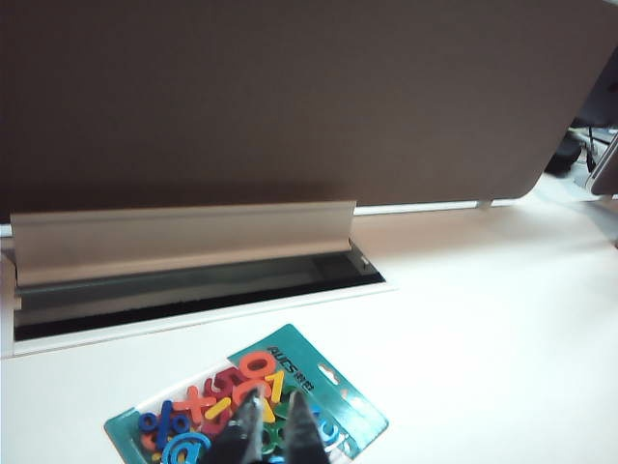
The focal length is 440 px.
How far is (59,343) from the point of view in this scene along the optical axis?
0.353 m

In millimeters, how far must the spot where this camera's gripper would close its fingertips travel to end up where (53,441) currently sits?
276

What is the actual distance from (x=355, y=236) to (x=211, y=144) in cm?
23.7

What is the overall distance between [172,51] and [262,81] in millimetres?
90

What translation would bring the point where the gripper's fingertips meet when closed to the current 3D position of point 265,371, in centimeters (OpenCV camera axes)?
(-3.4, 7.7, 26.9)

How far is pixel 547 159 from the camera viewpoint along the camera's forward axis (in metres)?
0.765

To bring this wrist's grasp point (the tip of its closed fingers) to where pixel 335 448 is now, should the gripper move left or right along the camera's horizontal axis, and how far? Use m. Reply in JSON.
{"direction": "right", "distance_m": 0.023}

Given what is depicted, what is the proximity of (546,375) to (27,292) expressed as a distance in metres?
0.509

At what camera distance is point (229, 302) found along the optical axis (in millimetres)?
437

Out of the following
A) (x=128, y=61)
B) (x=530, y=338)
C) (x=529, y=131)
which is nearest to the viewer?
(x=128, y=61)

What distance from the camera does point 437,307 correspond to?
51.1cm

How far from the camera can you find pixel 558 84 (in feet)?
2.143

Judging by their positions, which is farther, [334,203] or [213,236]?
[334,203]

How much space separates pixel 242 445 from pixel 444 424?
13.70 inches

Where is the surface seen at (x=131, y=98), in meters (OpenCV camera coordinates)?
(-0.167, -0.121, 0.396)

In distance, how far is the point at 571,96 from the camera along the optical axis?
68.6cm

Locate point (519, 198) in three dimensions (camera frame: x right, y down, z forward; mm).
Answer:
(370, -63, 803)

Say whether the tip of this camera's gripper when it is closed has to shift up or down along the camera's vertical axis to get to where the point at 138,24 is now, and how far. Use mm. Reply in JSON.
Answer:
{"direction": "up", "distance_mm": 210}

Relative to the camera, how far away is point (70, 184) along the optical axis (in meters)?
0.418

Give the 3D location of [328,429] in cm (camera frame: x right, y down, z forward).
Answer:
(0.9, 15.1, 33.9)

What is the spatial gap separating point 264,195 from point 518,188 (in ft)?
1.600

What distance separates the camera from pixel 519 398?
0.425 m

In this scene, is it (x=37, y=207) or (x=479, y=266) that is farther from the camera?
(x=479, y=266)

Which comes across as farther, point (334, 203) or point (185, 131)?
point (334, 203)

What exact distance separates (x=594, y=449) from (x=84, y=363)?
1.456 ft

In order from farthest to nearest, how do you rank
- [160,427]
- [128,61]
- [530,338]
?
1. [530,338]
2. [128,61]
3. [160,427]

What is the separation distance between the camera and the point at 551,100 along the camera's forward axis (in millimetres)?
669
